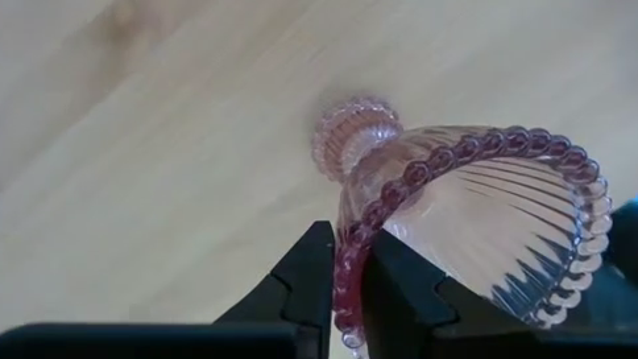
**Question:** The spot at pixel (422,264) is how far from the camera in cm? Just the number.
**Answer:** 8.1

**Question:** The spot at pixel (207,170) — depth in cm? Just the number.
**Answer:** 17.3

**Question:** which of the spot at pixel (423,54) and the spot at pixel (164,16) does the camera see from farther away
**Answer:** spot at pixel (164,16)

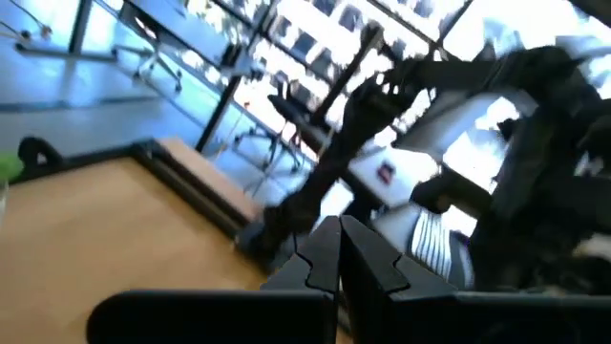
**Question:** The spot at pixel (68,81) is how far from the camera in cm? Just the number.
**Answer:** 231.6

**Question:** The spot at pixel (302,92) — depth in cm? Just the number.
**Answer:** 345.5

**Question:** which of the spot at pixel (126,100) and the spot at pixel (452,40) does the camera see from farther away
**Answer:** spot at pixel (452,40)

